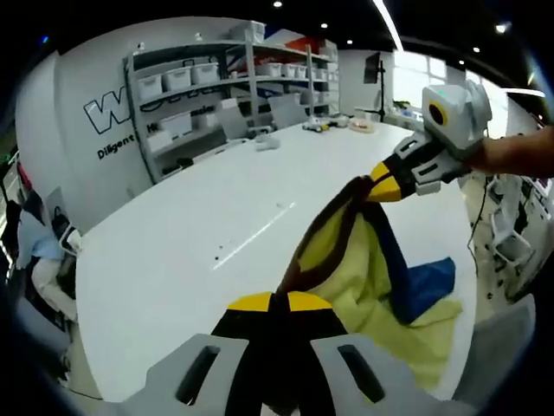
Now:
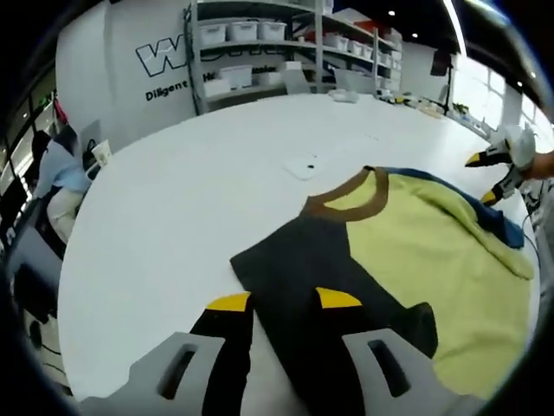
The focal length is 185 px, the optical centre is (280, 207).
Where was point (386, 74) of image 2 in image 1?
[324, 87]
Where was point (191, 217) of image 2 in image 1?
[154, 306]
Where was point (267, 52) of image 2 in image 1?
[204, 92]
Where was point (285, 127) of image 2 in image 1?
[205, 210]
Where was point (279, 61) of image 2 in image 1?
[216, 99]
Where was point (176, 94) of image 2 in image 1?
[124, 149]
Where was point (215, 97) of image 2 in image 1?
[159, 151]
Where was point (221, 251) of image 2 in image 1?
[173, 326]
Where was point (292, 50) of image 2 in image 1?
[227, 86]
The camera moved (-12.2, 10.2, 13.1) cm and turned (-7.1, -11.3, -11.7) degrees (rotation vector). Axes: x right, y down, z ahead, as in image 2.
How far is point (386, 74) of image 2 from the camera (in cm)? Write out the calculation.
In image 1: (324, 87)
Lens distortion: too large to triangulate
Estimated depth ≈ 292.1 cm
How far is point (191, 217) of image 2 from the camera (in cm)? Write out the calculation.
In image 1: (154, 306)
Lens distortion: too large to triangulate
Estimated depth ≈ 20.8 cm
